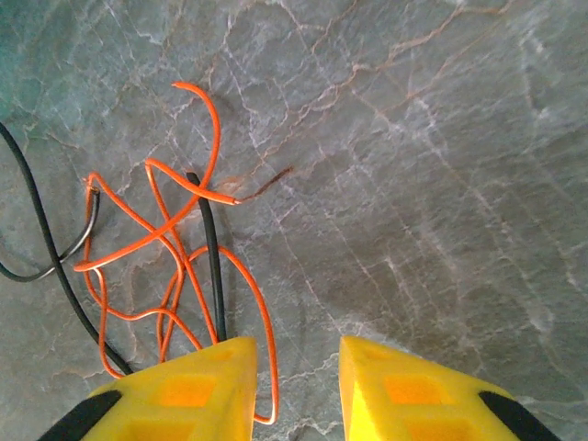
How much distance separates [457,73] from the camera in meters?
0.081

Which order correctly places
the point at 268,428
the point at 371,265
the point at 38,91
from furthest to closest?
1. the point at 38,91
2. the point at 268,428
3. the point at 371,265

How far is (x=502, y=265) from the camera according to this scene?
8.3cm

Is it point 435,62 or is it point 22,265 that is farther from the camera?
point 22,265

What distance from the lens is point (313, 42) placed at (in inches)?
3.78

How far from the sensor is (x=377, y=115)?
0.091m

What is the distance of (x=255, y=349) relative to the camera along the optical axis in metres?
0.091

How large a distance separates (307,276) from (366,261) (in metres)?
0.020

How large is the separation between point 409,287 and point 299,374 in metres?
0.051

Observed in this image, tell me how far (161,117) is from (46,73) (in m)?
0.076

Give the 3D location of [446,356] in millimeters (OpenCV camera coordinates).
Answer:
(39, 37, 93)

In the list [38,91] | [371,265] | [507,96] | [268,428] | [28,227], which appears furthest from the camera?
[28,227]

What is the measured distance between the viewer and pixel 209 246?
12.4 cm

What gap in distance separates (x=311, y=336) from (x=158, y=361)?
8.3cm

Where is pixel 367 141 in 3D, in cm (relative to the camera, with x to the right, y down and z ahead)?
(1.8, -2.0, 9.4)

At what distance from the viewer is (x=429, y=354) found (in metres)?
0.096

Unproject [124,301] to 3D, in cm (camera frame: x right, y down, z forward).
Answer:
(-7.8, 3.8, 16.2)

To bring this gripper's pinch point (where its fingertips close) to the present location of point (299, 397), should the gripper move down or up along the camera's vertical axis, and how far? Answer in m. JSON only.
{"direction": "down", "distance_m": 0.026}

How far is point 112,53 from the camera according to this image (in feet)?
0.446

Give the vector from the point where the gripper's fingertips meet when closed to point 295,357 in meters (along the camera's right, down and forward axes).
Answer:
(-0.001, 0.011, 0.025)

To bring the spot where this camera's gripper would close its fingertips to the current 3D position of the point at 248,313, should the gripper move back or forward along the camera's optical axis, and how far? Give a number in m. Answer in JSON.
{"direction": "forward", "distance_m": 0.032}

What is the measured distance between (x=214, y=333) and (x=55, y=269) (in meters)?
0.104

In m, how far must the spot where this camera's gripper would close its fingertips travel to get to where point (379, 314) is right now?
0.025

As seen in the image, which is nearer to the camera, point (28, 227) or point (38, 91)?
point (38, 91)

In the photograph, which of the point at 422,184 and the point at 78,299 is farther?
the point at 78,299

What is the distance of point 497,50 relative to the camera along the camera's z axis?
0.250 ft

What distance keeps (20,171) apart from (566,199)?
0.233 meters
